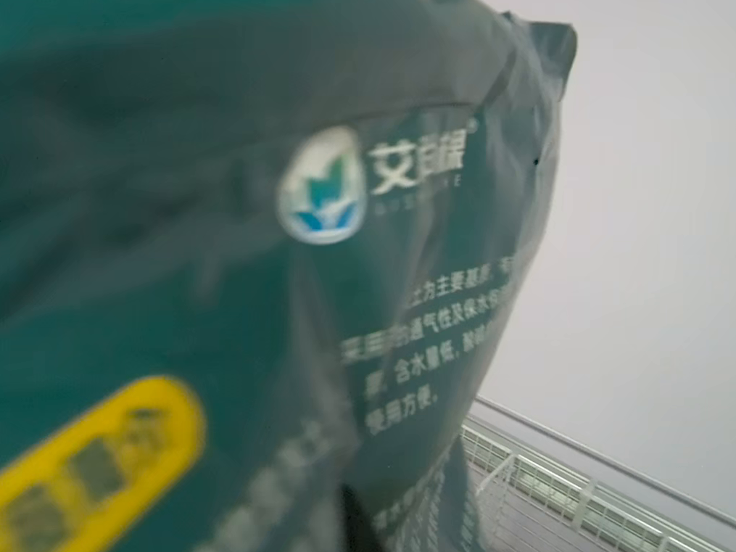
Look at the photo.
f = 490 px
**Can you tell how far pixel <731, 337> is from the camera?**
approx. 45.6 centimetres

**Depth reading at pixel <676, 415>?**
approx. 47.5 centimetres

**I need to know if pixel <670, 351> is closer than 20 centimetres to the camera. Answer yes or no.**
no

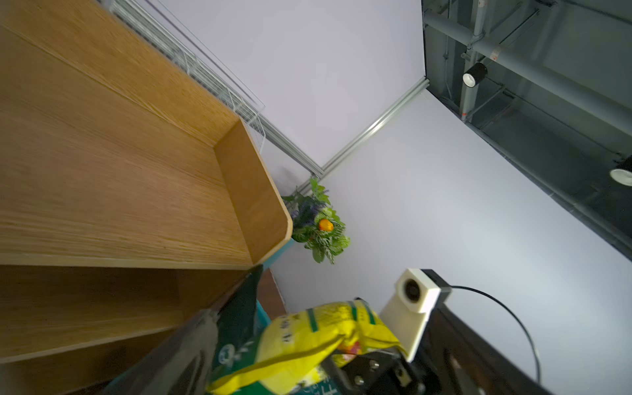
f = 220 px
**Can you tell how far pixel <207, 302> is from the camera?**
approx. 33.7 centimetres

**Depth reading at pixel <410, 85>?**
approx. 91.1 centimetres

**I need to know if pixel <122, 229> is closer than 15 centimetres to the camera. Answer yes or no.**
no

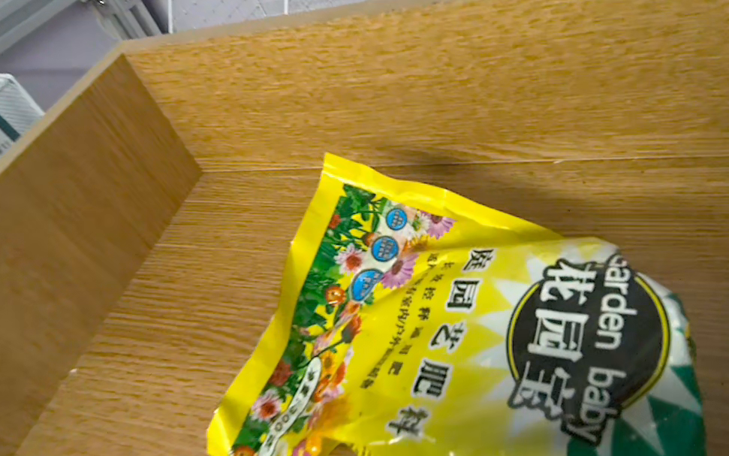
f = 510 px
**Can you tell how far pixel <579, 177> is from the camera?**
approx. 22.3 centimetres

**Depth reading at pixel <128, 336>?**
approx. 25.5 centimetres

**I need to know if pixel <89, 339> is closer than 10 centimetres to the camera. Answer yes or no.**
no

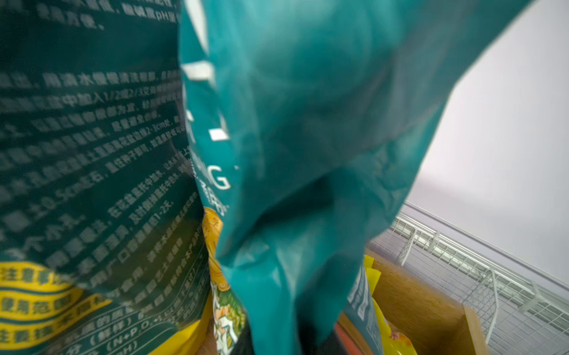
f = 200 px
**Can you tell how far pixel <304, 324> is from the camera?**
approx. 6.1 centimetres

**Depth reading at pixel <100, 329>?**
approx. 9.7 centimetres

**I need to know if pixel <503, 223> is closer than 10 centimetres to the camera. Answer yes or no.**
no

